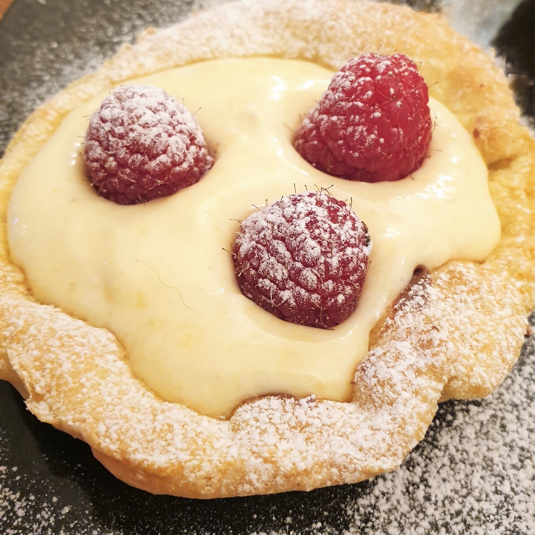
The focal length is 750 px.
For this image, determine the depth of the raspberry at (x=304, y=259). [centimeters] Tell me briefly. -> 10.5 cm from the camera.
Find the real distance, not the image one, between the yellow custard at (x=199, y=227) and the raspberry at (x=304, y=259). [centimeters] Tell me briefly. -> Around 2.0 cm.
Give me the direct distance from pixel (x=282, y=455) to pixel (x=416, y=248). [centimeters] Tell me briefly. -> I get 3.8 cm.
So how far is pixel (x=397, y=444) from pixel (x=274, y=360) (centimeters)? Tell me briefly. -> Looks like 2.1 cm.
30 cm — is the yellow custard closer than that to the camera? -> yes
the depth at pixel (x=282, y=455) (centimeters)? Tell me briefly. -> The camera is 10.4 cm from pixel (x=282, y=455).
